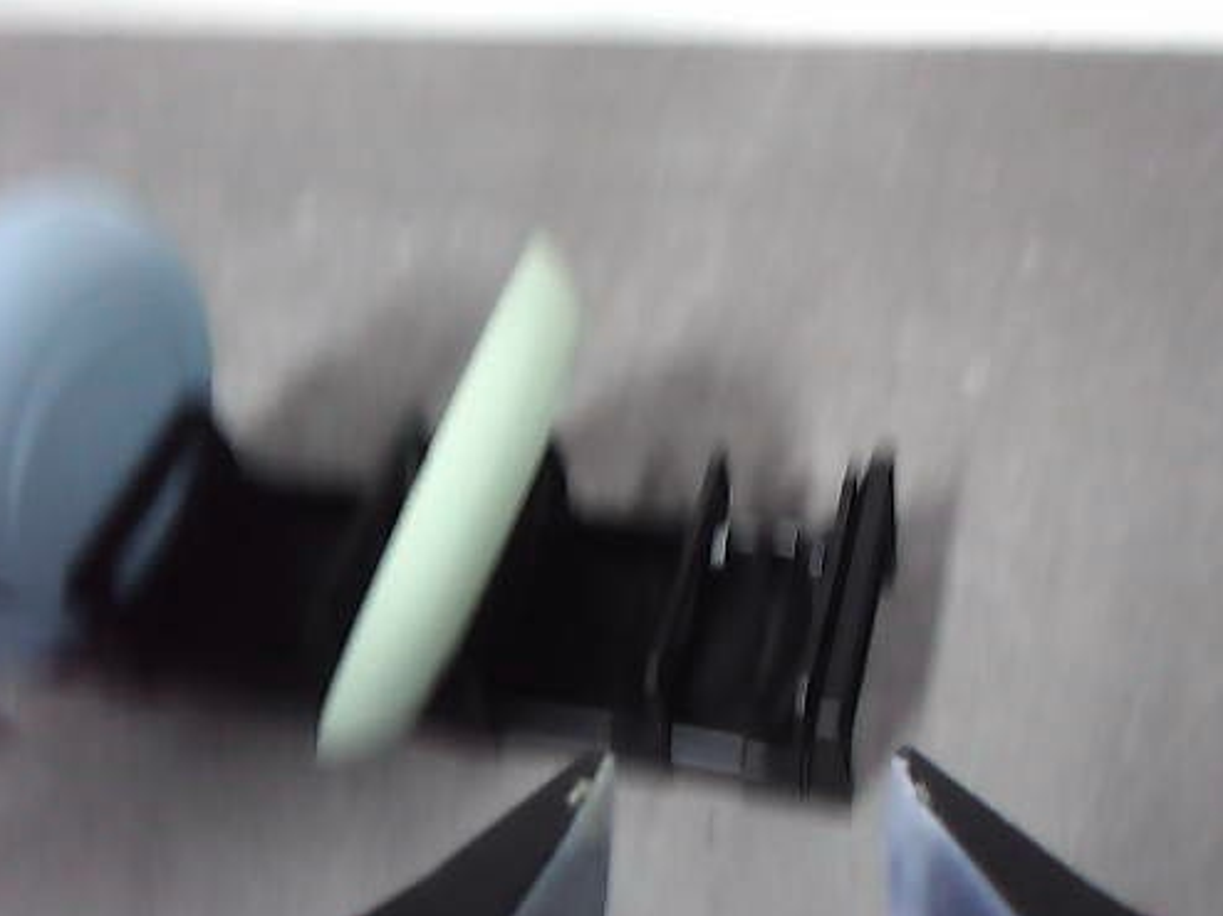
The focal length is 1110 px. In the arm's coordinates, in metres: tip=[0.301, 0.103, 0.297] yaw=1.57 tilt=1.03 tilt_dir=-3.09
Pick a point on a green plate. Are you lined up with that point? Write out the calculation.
Green plate: at (451, 550)
Where the gripper would land if it went straight down: below the image
Offset right in the image: about -0.096 m
Offset up in the image: about 0.136 m
Image right, in the arm's axes = (cos(yaw), sin(yaw)) = (cos(1.57), sin(1.57)) = (0.001, 1.000)
Image up, in the arm's axes = (-sin(yaw), cos(yaw)) = (-1.000, 0.001)
Move = offset right * image right + offset up * image up = -0.096 * (0.001, 1.000) + 0.136 * (-1.000, 0.001) = (-0.136, -0.096) m
Target = tip + move = (0.301, 0.103) + (-0.136, -0.096) = (0.165, 0.007) m
Distance to move = sqrt((-0.136)^2 + (-0.096)^2) = 0.166 m
Lined up (within 0.02 m)? 0.166 >= 0.02, so no
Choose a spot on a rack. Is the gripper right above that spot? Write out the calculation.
Rack: at (734, 652)
Where the gripper would land if it went straight down: below the image
Offset right in the image: about -0.028 m
Offset up in the image: about 0.188 m
Image right, in the arm's axes = (cos(yaw), sin(yaw)) = (cos(1.57), sin(1.57)) = (0.001, 1.000)
Image up, in the arm's axes = (-sin(yaw), cos(yaw)) = (-1.000, 0.001)
Move = offset right * image right + offset up * image up = -0.028 * (0.001, 1.000) + 0.188 * (-1.000, 0.001) = (-0.188, -0.028) m
Target = tip + move = (0.301, 0.103) + (-0.188, -0.028) = (0.113, 0.075) m
Distance to move = sqrt((-0.188)^2 + (-0.028)^2) = 0.190 m
Lined up (within 0.02 m)? 0.190 >= 0.02, so no
